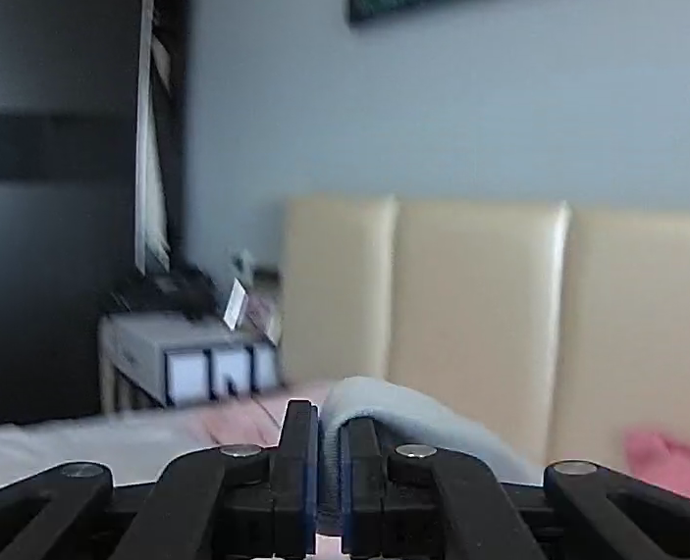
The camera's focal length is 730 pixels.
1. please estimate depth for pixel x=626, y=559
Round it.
About 3 inches
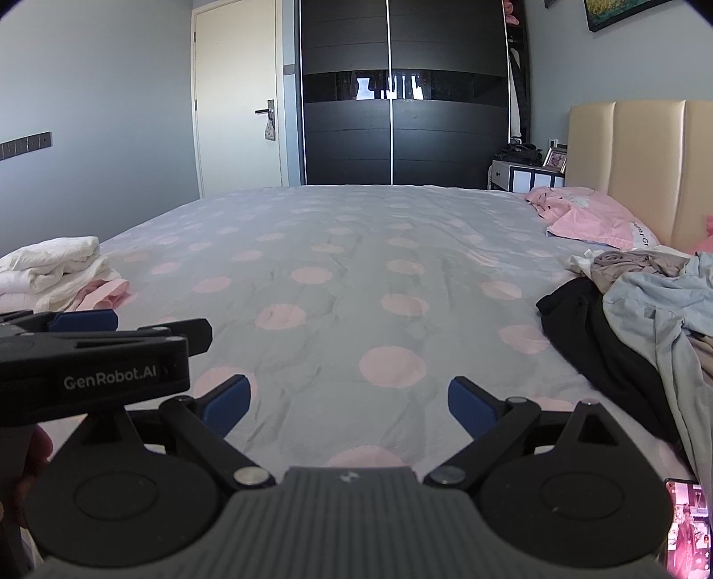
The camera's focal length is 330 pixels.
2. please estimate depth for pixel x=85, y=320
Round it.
About 6 inches
